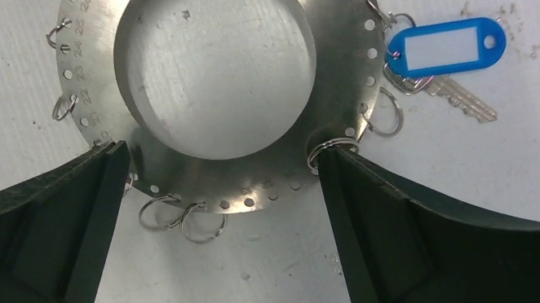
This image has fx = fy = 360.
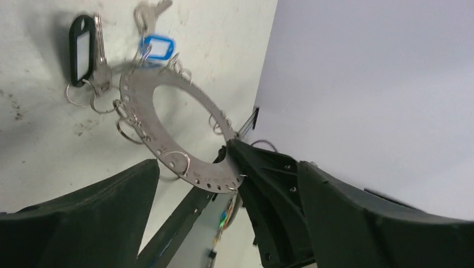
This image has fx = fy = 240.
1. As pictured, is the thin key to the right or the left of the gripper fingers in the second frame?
left
